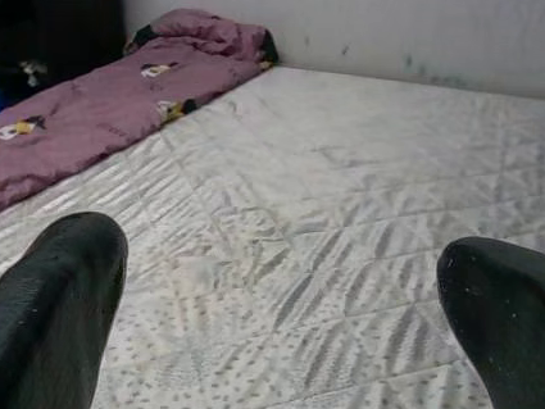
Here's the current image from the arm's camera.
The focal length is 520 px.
Prompt: Compute the depth of pixel [50, 119] in camera coordinates. Reply in plain English.
Response: The picture puts pixel [50, 119] at a depth of 1178 mm.

Prompt: Checking: how far is pixel [137, 98] from my camera right now? Reply in plain English.
Response: Along the camera's viewing axis, pixel [137, 98] is 1273 mm out.

Prompt: Which is farther away in this picture, pixel [163, 116] or pixel [300, 232]? Reply in plain English.
Response: Of the two, pixel [163, 116] and pixel [300, 232], the farther is pixel [163, 116].

Prompt: How far off is pixel [10, 203] from whoever took this picture? Reply in plain English.
Response: In this image, the depth of pixel [10, 203] is roughly 882 mm.

Prompt: If I'm looking through this camera, how far away is pixel [180, 28]? Reply in plain English.
Response: The depth of pixel [180, 28] is 1619 mm.

Prompt: What's the 3D distance pixel [300, 232] to pixel [10, 203]? Reply in plain English.
Response: The actual distance between pixel [300, 232] and pixel [10, 203] is close to 502 mm.

